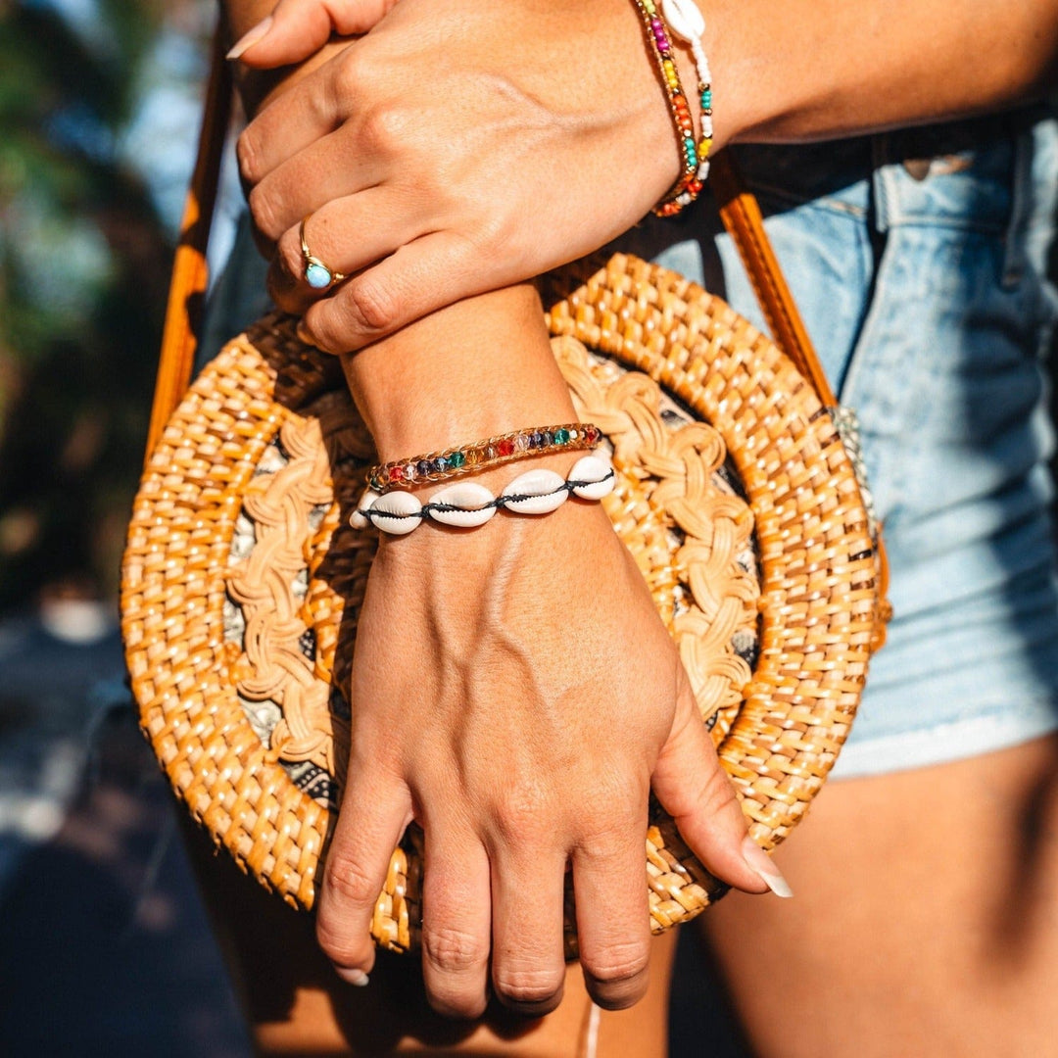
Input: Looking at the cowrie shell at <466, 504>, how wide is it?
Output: Roughly 1.1 centimeters
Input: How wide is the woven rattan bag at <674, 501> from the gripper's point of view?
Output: Roughly 21.1 centimeters
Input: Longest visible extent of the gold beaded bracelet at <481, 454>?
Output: Roughly 5.8 centimeters
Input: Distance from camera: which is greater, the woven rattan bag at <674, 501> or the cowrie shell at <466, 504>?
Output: The woven rattan bag
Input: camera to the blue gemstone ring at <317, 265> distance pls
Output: Roughly 38.6 centimeters
